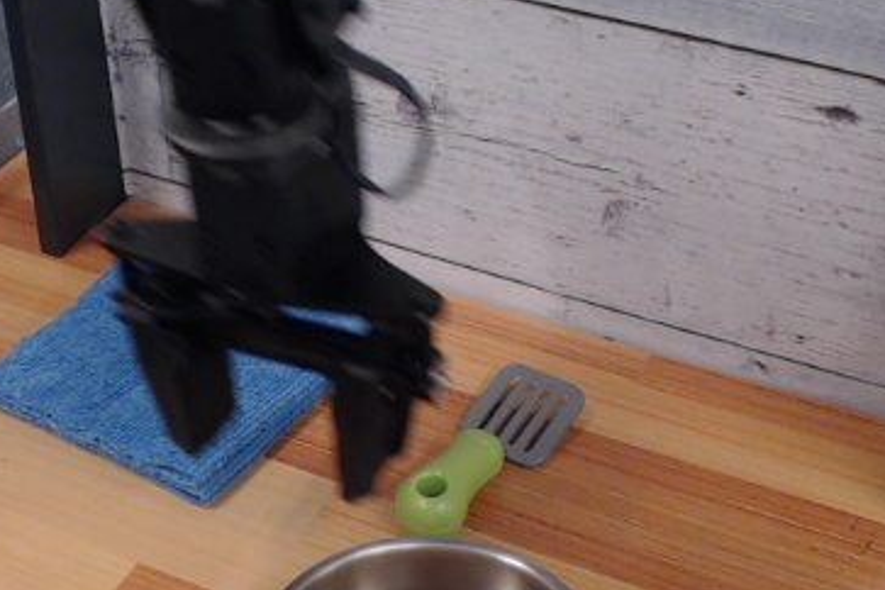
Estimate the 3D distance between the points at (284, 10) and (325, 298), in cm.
7.4
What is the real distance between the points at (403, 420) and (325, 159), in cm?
8.0
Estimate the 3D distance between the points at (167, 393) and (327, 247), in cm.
6.8
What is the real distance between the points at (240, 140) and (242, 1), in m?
0.03
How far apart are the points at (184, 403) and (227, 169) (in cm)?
9.3
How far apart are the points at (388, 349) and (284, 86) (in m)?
0.07
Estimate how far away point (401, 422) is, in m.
0.42
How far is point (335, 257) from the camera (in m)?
0.40
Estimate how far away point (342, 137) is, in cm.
38.6
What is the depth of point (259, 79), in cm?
34.5
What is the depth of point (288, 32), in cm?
34.6
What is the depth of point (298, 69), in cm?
35.4
